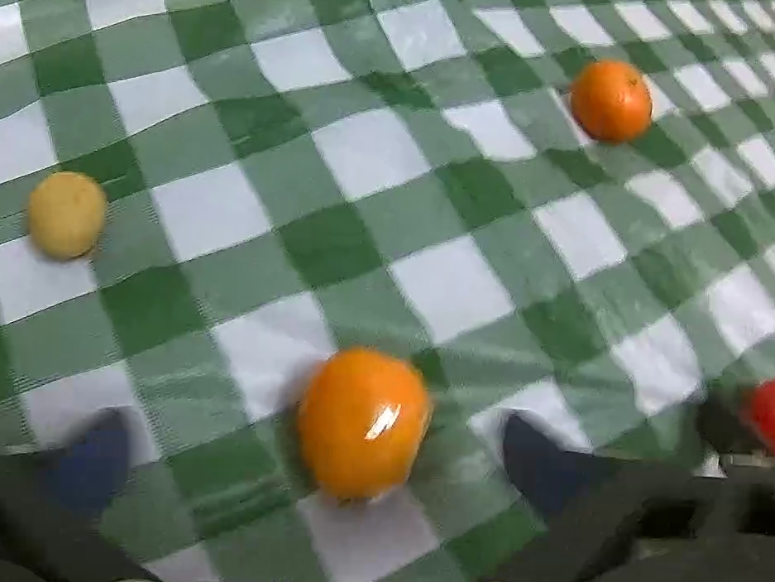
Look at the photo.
the large orange fruit located at column 363, row 424, width The width of the large orange fruit located at column 363, row 424 is 3.5 cm.
I need the actual distance from the yellow fruit located at column 67, row 214 to the large orange fruit located at column 363, row 424, not the on-screen one. The segment joining the yellow fruit located at column 67, row 214 and the large orange fruit located at column 363, row 424 has a length of 10.8 cm.
Between the large orange fruit located at column 363, row 424 and the yellow fruit located at column 67, row 214, which is further from where the shot was taken? Given the yellow fruit located at column 67, row 214 and the large orange fruit located at column 363, row 424, the farther one from the lens is the yellow fruit.
